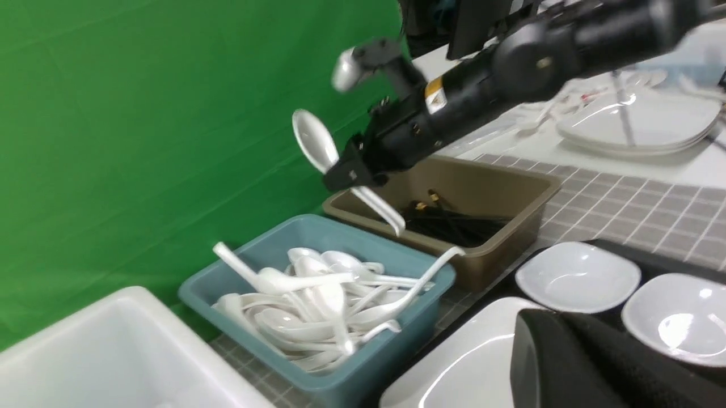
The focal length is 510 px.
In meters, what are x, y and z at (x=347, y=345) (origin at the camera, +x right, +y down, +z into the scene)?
(-0.018, 0.140, 0.526)

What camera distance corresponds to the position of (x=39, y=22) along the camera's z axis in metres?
0.509

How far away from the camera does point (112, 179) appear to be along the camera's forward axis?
1.945 ft

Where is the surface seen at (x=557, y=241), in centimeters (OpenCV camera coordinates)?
(27.7, 4.5, 74.0)

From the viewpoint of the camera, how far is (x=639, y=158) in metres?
0.907

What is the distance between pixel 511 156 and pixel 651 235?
355mm

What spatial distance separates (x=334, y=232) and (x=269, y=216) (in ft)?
0.336

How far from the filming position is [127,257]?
2.060ft

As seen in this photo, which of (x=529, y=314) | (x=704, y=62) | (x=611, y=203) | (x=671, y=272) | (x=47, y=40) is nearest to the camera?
(x=529, y=314)

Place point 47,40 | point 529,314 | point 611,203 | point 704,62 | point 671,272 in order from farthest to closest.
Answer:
point 704,62 > point 611,203 > point 671,272 > point 47,40 > point 529,314

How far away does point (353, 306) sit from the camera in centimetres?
63.1

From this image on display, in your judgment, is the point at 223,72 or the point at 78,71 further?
the point at 223,72

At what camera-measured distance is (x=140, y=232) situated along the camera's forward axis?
0.631 meters

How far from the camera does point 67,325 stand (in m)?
0.550

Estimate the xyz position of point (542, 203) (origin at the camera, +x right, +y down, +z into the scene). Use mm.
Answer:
(234, -10, 677)

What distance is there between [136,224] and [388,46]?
0.382 meters

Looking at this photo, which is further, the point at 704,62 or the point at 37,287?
the point at 704,62

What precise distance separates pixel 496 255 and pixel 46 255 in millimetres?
524

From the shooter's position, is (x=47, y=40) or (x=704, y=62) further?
(x=704, y=62)

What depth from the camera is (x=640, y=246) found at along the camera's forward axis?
69.4 cm

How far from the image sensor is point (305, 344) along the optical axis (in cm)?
58.8

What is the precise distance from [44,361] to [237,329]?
196mm

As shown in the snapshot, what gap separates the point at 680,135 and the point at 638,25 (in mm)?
675
